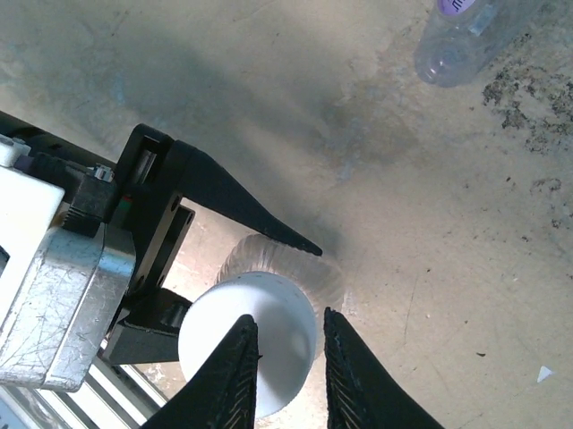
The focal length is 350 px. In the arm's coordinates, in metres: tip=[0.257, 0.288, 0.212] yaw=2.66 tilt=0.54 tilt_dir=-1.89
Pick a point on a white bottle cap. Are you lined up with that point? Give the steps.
White bottle cap: pixel (281, 312)
Spot straight below the gripper: (292, 331)
Gap right in the picture ~ -0.002 m
Gap up in the picture ~ 0.006 m
Picture right, in the arm's axes = (cos(yaw), sin(yaw)) = (cos(2.66), sin(2.66)) = (-0.886, 0.463)
Picture up, in the arm's axes = (-sin(yaw), cos(yaw)) = (-0.463, -0.886)
Move = gap right * picture right + gap up * picture up = -0.002 * (-0.886, 0.463) + 0.006 * (-0.463, -0.886) = (-0.001, -0.006) m
New position = tip + move = (0.257, 0.288) + (-0.001, -0.006) = (0.256, 0.282) m
Length of the move = sqrt((-0.001)**2 + (-0.006)**2) = 0.006 m
Lined up (within 0.02 m)? 0.006 < 0.02, so yes
